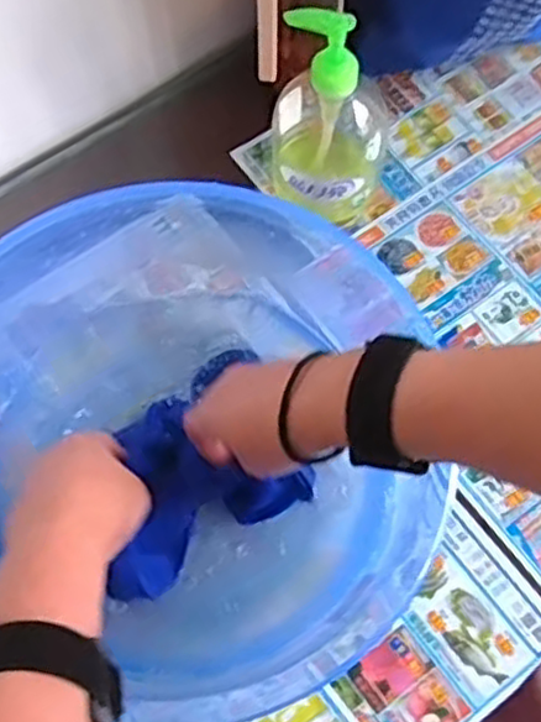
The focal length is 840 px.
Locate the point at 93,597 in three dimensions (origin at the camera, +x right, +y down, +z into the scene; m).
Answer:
(-0.072, 0.096, 0.338)

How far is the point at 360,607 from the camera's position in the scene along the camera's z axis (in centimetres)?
54.2

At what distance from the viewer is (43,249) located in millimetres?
544

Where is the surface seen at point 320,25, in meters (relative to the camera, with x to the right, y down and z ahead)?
(0.032, -0.212, 0.543)

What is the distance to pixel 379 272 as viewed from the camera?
52.4 centimetres

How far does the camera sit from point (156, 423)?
56.7cm

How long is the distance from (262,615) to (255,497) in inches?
2.96

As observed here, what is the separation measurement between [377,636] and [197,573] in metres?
0.13

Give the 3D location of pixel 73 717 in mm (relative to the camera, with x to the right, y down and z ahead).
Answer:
(-71, 130, 299)

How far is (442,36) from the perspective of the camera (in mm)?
645

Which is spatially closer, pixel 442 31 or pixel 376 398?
pixel 376 398

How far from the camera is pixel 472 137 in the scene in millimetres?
708

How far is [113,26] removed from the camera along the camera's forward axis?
69.1 cm

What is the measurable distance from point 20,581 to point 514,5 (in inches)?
19.94

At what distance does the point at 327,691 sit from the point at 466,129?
0.46m

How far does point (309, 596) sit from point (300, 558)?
2.6 cm

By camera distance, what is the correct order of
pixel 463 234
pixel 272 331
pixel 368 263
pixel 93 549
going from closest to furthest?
pixel 93 549
pixel 368 263
pixel 272 331
pixel 463 234

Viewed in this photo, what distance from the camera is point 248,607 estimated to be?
20.98 inches

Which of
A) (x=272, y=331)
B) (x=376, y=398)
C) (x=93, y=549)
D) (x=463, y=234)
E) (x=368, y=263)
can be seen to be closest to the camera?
(x=93, y=549)

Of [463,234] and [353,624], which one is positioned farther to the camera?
[463,234]

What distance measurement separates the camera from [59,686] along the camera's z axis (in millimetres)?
306

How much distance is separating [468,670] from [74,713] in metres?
0.32
